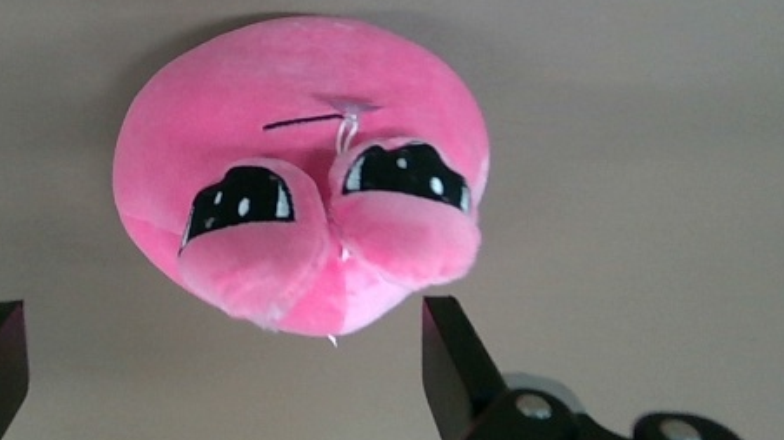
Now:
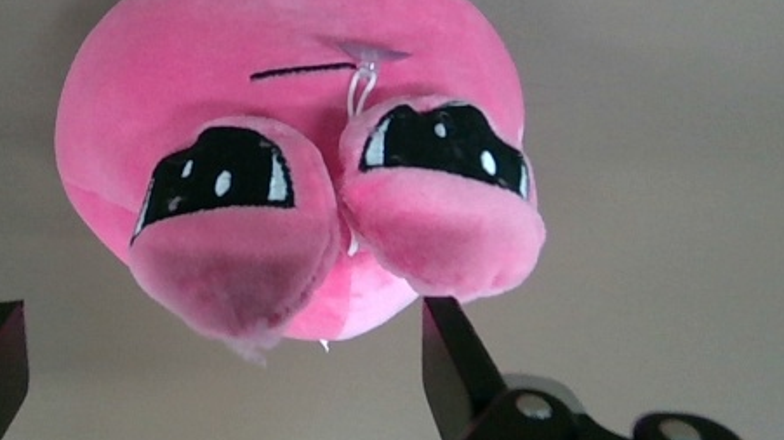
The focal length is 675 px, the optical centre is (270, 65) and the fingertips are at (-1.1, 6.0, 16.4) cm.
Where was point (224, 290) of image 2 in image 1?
[246, 282]
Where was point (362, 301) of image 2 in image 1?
[356, 298]
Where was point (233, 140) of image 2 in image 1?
[250, 175]
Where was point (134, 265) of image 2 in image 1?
[181, 270]
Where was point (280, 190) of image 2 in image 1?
[284, 210]
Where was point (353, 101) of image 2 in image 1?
[340, 143]
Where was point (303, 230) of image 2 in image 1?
[301, 237]
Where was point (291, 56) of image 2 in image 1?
[293, 110]
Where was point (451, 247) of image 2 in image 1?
[407, 247]
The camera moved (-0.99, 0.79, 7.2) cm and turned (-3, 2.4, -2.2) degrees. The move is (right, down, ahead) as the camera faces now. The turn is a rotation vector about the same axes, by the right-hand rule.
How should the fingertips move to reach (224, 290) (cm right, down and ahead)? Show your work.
Same point in image 1: (246, 282)
Lens distortion: small
Corrected for the turn = (246, 282) rotated by (3, -2.4, 2.2) degrees = (211, 243)
Shift in y = 243 - 290 = -47 px
Pixels from centre = 243 - 65 = 178 px
Depth = (focal length * move down - pixels from centre * move ahead) / shift = (675 * 0.79 - 178 * 7.2) / (-47) = (533.25 - 1281.6) / (-47) = -748.35 / (-47) = 15.9 cm
Right of the camera = (x - centre x) * depth / focal length = (224 - 270) * 15.9 / 675 = -1.1 cm
Down from the camera = (y - centre y) * depth / focal length = (290 - 65) * 15.9 / 675 = 5.3 cm
From the fingertips = (right, down, depth) - fingertips = (-1.1, 5.3, 15.9) - (-1.1, 6.0, 16.4) = (0.0, -0.7, -0.5) cm
Is that point where the fingertips would close? yes
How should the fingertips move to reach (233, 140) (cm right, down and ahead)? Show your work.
Same point in image 1: (250, 175)
Lens distortion: small
Corrected for the turn = (250, 175) rotated by (3, -2.4, 2.2) degrees = (218, 138)
Shift in x = 218 - 233 = -15 px
Pixels from centre = 218 - 270 = -52 px
Depth = (focal length * move right - pixels from centre * move ahead) / shift = (675 * (-0.99) - (-52) * 7.2) / (-15) = (-668.25 - (-374.4)) / (-15) = -293.85 / (-15) = 19.6 cm
Right of the camera = (x - centre x) * depth / focal length = (233 - 270) * 19.6 / 675 = -1.1 cm
Down from the camera = (y - centre y) * depth / focal length = (140 - 65) * 19.6 / 675 = 2.2 cm
From the fingertips = (right, down, depth) - fingertips = (-1.1, 2.2, 19.6) - (-1.1, 6.0, 16.4) = (0.0, -3.8, 3.2) cm
Is that point where the fingertips would close? no
